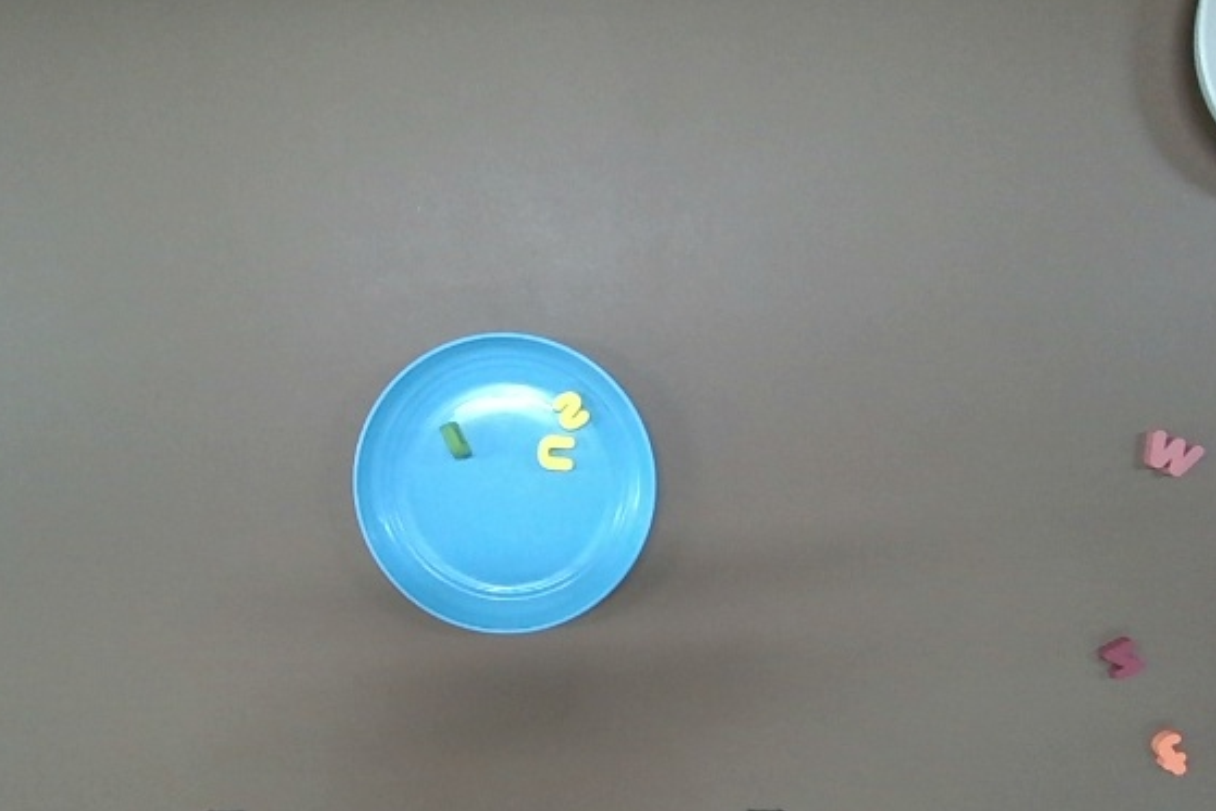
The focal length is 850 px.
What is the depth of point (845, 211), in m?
0.540
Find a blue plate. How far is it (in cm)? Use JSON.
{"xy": [503, 559], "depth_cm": 57.1}
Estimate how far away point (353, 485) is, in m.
0.545
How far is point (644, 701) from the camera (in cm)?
59.3
